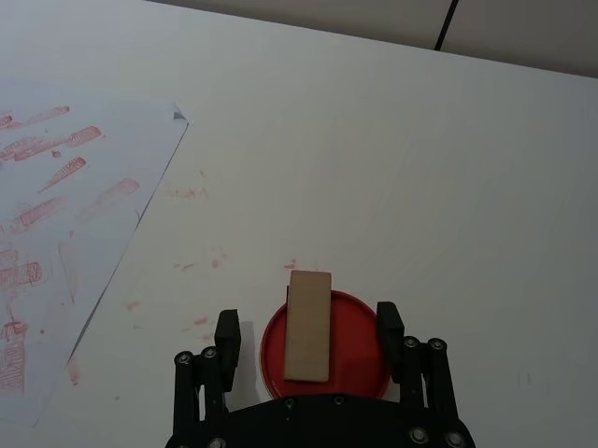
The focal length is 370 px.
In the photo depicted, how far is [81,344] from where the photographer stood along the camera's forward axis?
19.0 centimetres

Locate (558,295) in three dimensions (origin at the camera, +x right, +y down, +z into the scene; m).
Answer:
(0.145, 0.040, 0.203)

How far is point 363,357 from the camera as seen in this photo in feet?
0.552

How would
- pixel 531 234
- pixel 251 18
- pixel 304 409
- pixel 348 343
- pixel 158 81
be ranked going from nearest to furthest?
1. pixel 304 409
2. pixel 348 343
3. pixel 531 234
4. pixel 158 81
5. pixel 251 18

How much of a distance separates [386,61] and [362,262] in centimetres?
17.9

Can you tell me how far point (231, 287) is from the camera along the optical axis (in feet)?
0.675

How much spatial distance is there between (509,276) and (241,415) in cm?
17.3

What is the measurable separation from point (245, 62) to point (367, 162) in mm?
135

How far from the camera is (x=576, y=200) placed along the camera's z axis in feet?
0.765

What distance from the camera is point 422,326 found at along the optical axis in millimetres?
195

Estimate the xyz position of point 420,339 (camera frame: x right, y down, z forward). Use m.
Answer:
(0.064, 0.060, 0.192)

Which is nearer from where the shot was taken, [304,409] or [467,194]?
[304,409]

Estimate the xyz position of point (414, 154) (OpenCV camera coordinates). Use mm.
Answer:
(80, -48, 251)

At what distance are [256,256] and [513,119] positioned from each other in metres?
0.212

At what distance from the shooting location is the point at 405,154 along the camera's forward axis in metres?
0.251

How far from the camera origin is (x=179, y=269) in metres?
0.211

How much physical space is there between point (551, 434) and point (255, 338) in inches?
5.80

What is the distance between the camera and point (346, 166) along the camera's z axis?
0.247m

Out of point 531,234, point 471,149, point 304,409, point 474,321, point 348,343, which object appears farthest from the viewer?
point 471,149

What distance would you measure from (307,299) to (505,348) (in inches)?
4.45

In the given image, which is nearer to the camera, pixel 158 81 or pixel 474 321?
pixel 474 321

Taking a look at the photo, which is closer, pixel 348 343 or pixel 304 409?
pixel 304 409

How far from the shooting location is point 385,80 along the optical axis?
0.286 m
